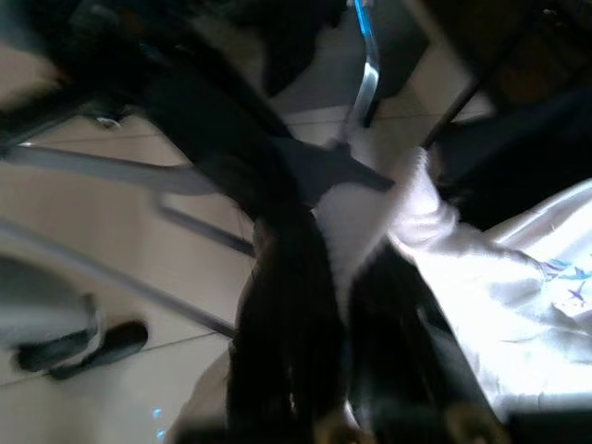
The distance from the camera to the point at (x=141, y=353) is 74 cm.
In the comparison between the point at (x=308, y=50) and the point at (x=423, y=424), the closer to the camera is the point at (x=423, y=424).
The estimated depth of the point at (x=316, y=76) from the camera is 86 cm.
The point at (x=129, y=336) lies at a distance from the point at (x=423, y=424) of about 76 cm.
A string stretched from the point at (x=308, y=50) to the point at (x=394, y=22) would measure 23 cm.
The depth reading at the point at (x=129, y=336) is 72 cm.
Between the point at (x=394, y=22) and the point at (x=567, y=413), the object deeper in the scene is the point at (x=394, y=22).
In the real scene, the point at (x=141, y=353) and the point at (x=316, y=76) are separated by 71 cm, point to point.
